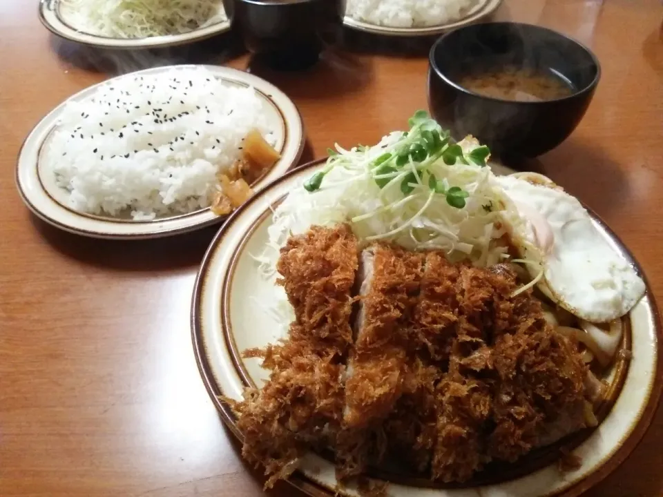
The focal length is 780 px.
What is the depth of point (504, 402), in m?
0.370
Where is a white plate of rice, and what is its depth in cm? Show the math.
Pixel: (150, 150)
Endpoints: (20, 190), (295, 107)
Size in pixels = sqrt((295 - 20)^2 + (190 - 107)^2) = 287 px
Actual size: about 20.7 cm
Depth = focal length * actual size / size in pixels = 780 * 20.7 / 287 = 56.3 cm
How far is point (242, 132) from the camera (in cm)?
57.3
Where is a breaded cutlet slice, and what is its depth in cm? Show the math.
Pixel: (304, 355)
Endpoints: (271, 485), (337, 226)
Size in pixels = sqrt((337 - 271)^2 + (485 - 226)^2) = 267 px
Actual size: about 13.0 cm
Depth = focal length * actual size / size in pixels = 780 * 13.0 / 267 = 38.0 cm
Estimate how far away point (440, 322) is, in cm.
38.1
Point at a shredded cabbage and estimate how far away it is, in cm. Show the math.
Pixel: (401, 199)
Endpoints: (285, 199), (501, 201)
Size in pixels = sqrt((501 - 285)^2 + (201 - 199)^2) = 216 px
Actual size: about 11.8 cm
Depth = focal length * actual size / size in pixels = 780 * 11.8 / 216 = 42.6 cm
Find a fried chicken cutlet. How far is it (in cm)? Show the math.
Pixel: (408, 363)
Endpoints: (264, 352), (585, 377)
Size in pixels = sqrt((585 - 264)^2 + (377 - 352)^2) = 322 px
Actual size: about 15.4 cm
Depth = focal length * actual size / size in pixels = 780 * 15.4 / 322 = 37.3 cm
